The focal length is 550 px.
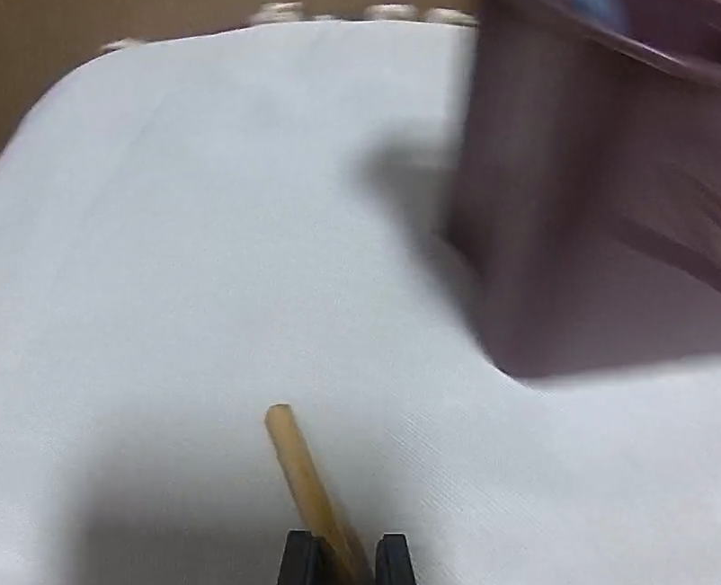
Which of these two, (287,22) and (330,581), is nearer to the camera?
(330,581)

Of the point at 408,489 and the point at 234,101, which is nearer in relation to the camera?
the point at 408,489

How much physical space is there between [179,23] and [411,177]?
0.199m

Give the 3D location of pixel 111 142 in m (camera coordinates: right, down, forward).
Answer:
(-0.111, -0.073, 0.229)

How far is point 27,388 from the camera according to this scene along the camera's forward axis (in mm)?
145

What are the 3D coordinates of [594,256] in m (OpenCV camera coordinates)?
(0.050, -0.009, 0.112)

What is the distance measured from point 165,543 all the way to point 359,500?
49mm

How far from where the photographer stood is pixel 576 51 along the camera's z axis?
87 millimetres

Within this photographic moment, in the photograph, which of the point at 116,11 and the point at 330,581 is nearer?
the point at 330,581

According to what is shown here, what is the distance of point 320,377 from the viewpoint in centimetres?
15.2

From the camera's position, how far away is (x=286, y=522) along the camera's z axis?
0.124 m

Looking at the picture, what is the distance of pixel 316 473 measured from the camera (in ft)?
0.436

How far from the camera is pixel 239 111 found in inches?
9.57

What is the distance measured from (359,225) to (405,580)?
128 mm

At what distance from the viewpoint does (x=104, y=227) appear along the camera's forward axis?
0.190 metres

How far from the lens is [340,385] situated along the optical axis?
151mm

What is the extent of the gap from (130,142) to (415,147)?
12.4cm

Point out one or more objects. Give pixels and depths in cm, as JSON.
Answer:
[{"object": "holder", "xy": [656, 199], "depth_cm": 9.9}, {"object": "wooden chopstick", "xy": [306, 465], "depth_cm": 13.4}]
